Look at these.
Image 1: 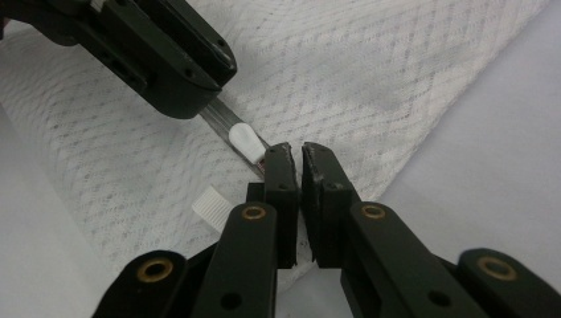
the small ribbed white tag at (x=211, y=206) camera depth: 4.0in.
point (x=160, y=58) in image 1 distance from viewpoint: 3.5in.
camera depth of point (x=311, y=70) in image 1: 5.1in.
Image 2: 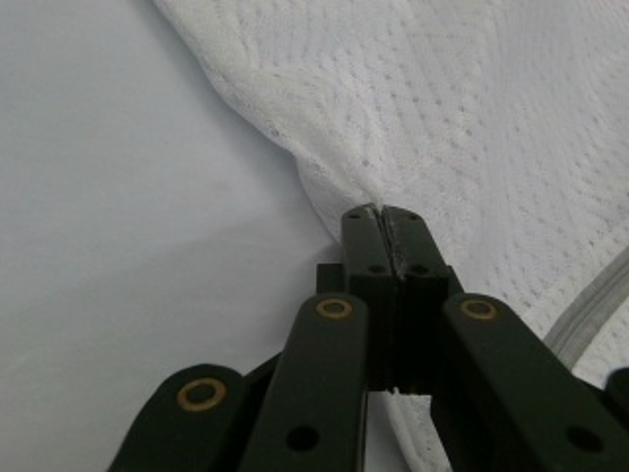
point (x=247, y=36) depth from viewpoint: 4.7in.
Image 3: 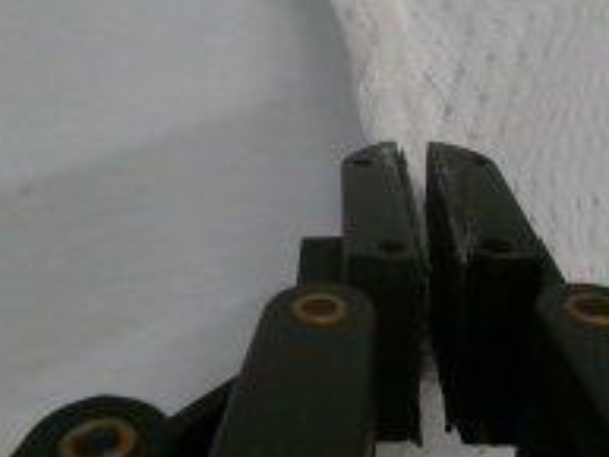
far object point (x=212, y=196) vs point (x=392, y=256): Point (x=212, y=196).
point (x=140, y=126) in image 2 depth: 4.4in.
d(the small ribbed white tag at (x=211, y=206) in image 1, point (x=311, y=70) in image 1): 2.9in.
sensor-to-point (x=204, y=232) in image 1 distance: 4.1in.
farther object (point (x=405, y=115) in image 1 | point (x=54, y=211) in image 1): Point (x=54, y=211) in image 1.
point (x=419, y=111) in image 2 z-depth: 5.7in.
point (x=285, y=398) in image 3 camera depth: 2.5in.
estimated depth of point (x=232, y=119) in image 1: 5.2in.
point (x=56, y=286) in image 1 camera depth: 4.8in.
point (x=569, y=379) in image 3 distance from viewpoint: 2.5in.
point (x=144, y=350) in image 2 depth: 4.0in.
